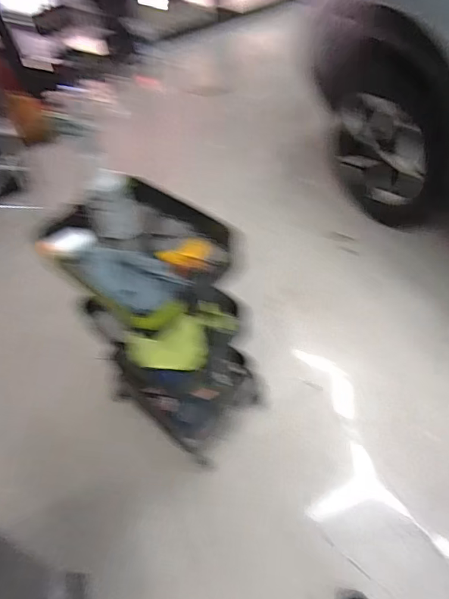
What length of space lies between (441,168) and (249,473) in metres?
1.33

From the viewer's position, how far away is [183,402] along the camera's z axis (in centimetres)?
137.8

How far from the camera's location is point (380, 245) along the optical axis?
2.02 m

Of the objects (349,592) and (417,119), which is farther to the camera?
(417,119)

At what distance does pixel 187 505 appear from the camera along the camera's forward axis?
1.36 metres

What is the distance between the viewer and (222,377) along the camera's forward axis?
4.671ft

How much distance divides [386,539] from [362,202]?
4.574 ft

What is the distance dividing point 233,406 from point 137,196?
0.78 metres

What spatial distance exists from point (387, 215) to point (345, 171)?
0.922ft

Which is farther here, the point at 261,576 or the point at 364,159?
the point at 364,159

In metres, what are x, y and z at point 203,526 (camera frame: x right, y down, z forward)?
(-0.065, 0.696, 1.339)

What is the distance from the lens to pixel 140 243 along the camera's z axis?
1.14m

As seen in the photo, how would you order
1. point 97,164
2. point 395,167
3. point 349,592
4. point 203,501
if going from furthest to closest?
point 395,167 > point 203,501 > point 349,592 > point 97,164

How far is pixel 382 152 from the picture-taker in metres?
1.82

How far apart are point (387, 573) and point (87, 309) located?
1200mm

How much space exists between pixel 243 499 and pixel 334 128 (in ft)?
5.37

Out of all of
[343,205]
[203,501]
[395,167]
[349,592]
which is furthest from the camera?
[343,205]

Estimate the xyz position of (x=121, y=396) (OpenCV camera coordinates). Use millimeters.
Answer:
(-388, 368, 1647)

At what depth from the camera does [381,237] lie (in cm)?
201.6

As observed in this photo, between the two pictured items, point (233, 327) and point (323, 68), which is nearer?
point (233, 327)

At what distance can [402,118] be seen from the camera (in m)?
1.67

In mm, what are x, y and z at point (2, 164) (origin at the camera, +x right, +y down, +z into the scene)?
(-1126, -688, 2214)

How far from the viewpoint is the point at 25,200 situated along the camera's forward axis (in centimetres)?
236.6
